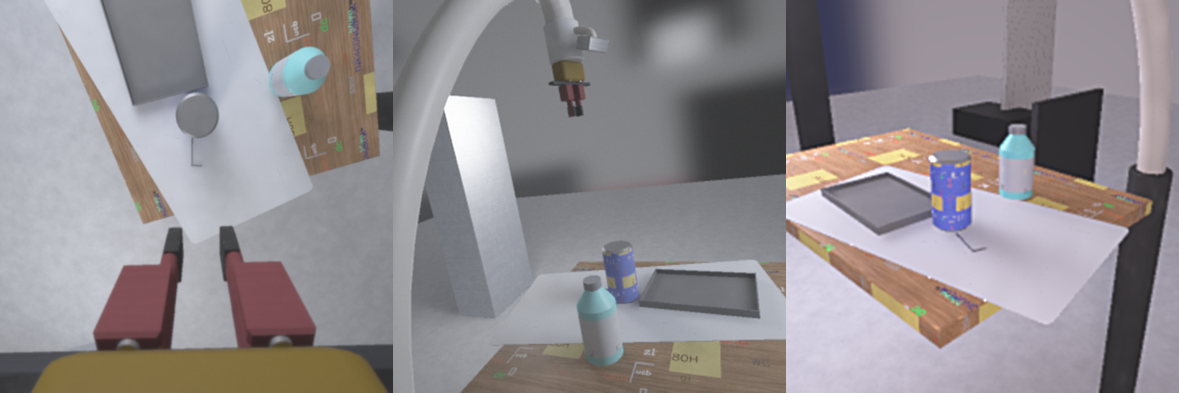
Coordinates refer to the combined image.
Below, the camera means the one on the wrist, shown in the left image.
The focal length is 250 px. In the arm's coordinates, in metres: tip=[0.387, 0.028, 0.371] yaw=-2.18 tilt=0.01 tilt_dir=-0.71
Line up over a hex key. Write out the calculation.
Hex key: pixel (192, 154)
Going straight down, the gripper lands at: (197, 140)
Error right in the image: about -0.012 m
Error up in the image: about -0.026 m
Image right, in the arm's axes = (cos(yaw), sin(yaw)) = (cos(-2.18), sin(-2.18)) = (-0.572, -0.820)
Image up, in the arm's axes = (-sin(yaw), cos(yaw)) = (0.820, -0.572)
Move = error right * image right + error up * image up = -0.012 * (-0.572, -0.820) + (-0.026) * (0.820, -0.572) = (-0.014, 0.025) m
Goal = tip + move = (0.387, 0.028) + (-0.014, 0.025) = (0.373, 0.053) m
Length of the move = sqrt((-0.014)^2 + 0.025^2) = 0.029 m
Lined up before the move (within 0.02 m)? 0.029 >= 0.02, so no
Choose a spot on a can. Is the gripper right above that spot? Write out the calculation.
Can: pixel (197, 115)
Going straight down, the gripper lands at: (197, 140)
Error right in the image: about 0.001 m
Error up in the image: about 0.052 m
Image right, in the arm's axes = (cos(yaw), sin(yaw)) = (cos(-2.18), sin(-2.18)) = (-0.572, -0.820)
Image up, in the arm's axes = (-sin(yaw), cos(yaw)) = (0.820, -0.572)
Move = error right * image right + error up * image up = 0.001 * (-0.572, -0.820) + 0.052 * (0.820, -0.572) = (0.042, -0.031) m
Goal = tip + move = (0.387, 0.028) + (0.042, -0.031) = (0.429, -0.003) m
Length of the move = sqrt(0.042^2 + (-0.031)^2) = 0.052 m
Lined up (within 0.02 m)? 0.052 >= 0.02, so no
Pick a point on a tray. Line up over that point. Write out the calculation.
Tray: pixel (155, 47)
Going straight down, the gripper lands at: (197, 140)
Error right in the image: about -0.071 m
Error up in the image: about 0.168 m
Image right, in the arm's axes = (cos(yaw), sin(yaw)) = (cos(-2.18), sin(-2.18)) = (-0.572, -0.820)
Image up, in the arm's axes = (-sin(yaw), cos(yaw)) = (0.820, -0.572)
Move = error right * image right + error up * image up = -0.071 * (-0.572, -0.820) + 0.168 * (0.820, -0.572) = (0.178, -0.038) m
Goal = tip + move = (0.387, 0.028) + (0.178, -0.038) = (0.565, -0.010) m
Length of the move = sqrt(0.178^2 + (-0.038)^2) = 0.182 m
Lined up before the move (within 0.02 m)? 0.182 >= 0.02, so no
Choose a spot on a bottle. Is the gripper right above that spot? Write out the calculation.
Bottle: pixel (299, 73)
Going straight down, the gripper lands at: (197, 140)
Error right in the image: about 0.150 m
Error up in the image: about 0.106 m
Image right, in the arm's axes = (cos(yaw), sin(yaw)) = (cos(-2.18), sin(-2.18)) = (-0.572, -0.820)
Image up, in the arm's axes = (-sin(yaw), cos(yaw)) = (0.820, -0.572)
Move = error right * image right + error up * image up = 0.150 * (-0.572, -0.820) + 0.106 * (0.820, -0.572) = (0.001, -0.184) m
Goal = tip + move = (0.387, 0.028) + (0.001, -0.184) = (0.388, -0.156) m
Length of the move = sqrt(0.001^2 + (-0.184)^2) = 0.184 m
Lined up (within 0.02 m)? 0.184 >= 0.02, so no
